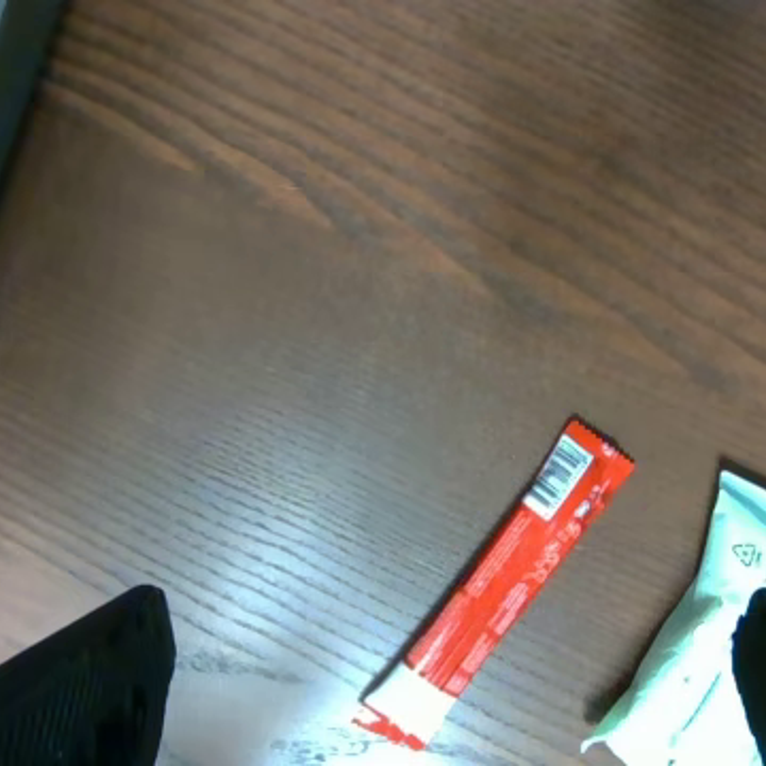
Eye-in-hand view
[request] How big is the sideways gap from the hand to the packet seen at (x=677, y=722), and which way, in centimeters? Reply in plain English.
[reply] Measured sideways from the fingers, the position of the packet seen at (x=677, y=722) is 9.1 cm to the right.
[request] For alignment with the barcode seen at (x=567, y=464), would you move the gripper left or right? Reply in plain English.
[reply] Horizontally, the barcode seen at (x=567, y=464) is offset from the gripper to the right.
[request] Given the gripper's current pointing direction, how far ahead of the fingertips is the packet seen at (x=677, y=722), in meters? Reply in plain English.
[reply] Counting only the direction the gripper points, the packet seen at (x=677, y=722) is ahead of the jaw tips by 0.114 m.
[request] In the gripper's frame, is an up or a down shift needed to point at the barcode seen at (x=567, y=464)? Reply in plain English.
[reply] In the gripper frame, the vertical direction toward the barcode seen at (x=567, y=464) is down.
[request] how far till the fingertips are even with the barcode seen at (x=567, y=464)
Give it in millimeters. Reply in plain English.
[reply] In the pointing direction, the distance still to close between the jaws and the barcode seen at (x=567, y=464) is 169 mm.
